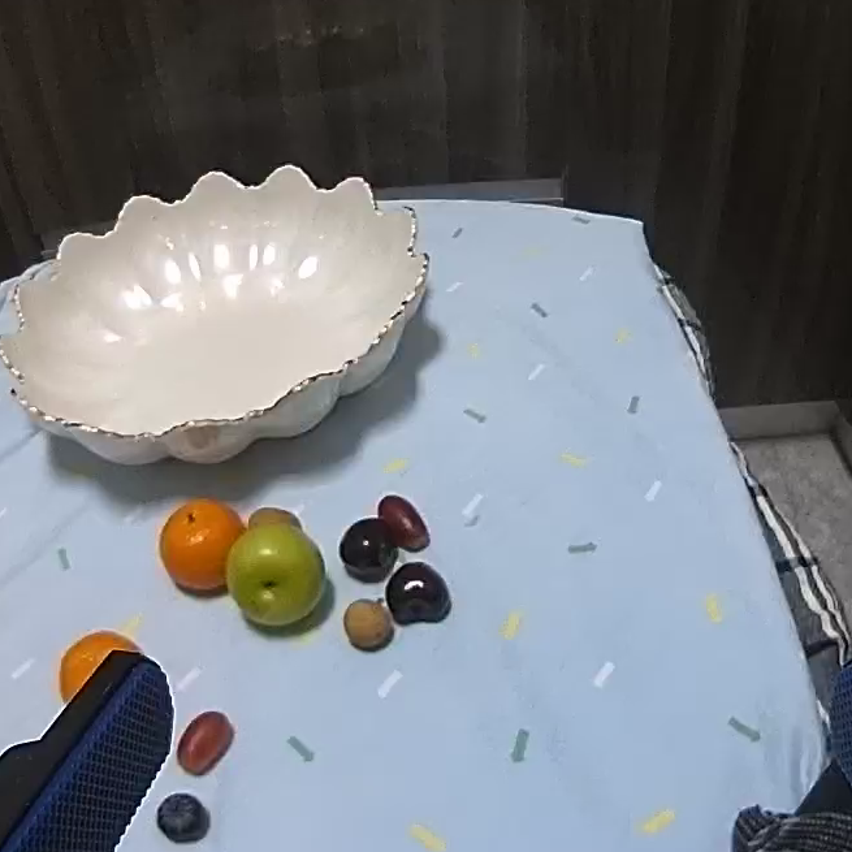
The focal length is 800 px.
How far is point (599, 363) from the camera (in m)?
0.50
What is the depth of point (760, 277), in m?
0.90
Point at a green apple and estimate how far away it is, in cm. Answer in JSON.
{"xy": [275, 569], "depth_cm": 34.8}
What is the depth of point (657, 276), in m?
0.56
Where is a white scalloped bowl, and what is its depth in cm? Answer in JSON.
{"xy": [224, 316], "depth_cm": 55.1}
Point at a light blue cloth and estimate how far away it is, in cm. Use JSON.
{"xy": [470, 833], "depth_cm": 29.0}
